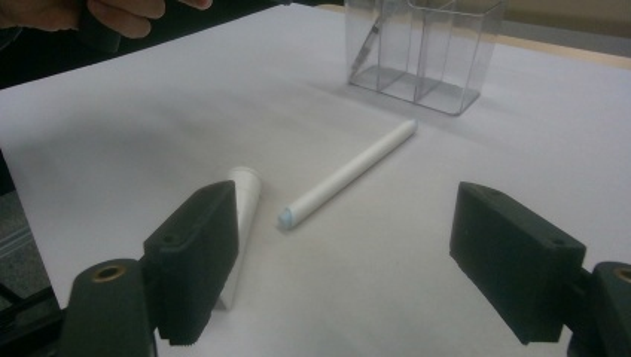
### How much distance separates the camera from the long pen at (350, 171), in centimetres?
23.0 cm

### How much distance separates the camera from the spot at (91, 198), in centimetres?
24.3 cm

### How much distance separates the camera from the spot at (319, 78), in centimetres?
37.1 cm

### How much distance separates the camera from the spot at (594, 252), in centimetres?
18.1 cm

### How much distance separates the camera from the spot at (128, 180), in centimetres?
25.5 cm

### How much distance separates the camera from the spot at (472, 302), in centimetres?
16.4 cm

